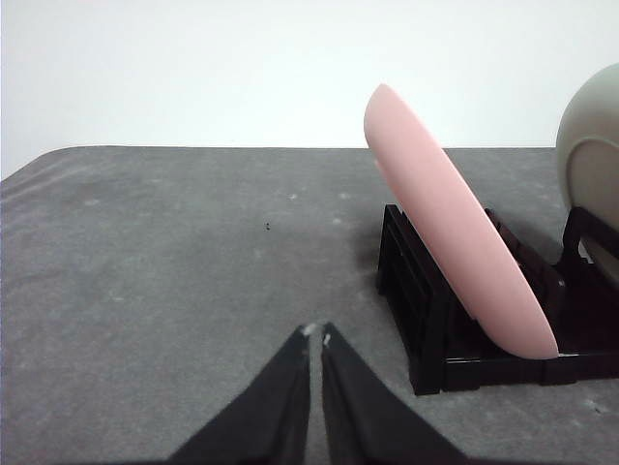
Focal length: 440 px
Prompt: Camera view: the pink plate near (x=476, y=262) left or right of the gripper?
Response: right

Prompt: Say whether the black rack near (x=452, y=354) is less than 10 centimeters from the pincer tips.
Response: nope

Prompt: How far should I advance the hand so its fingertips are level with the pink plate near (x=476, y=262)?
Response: around 77 millimeters

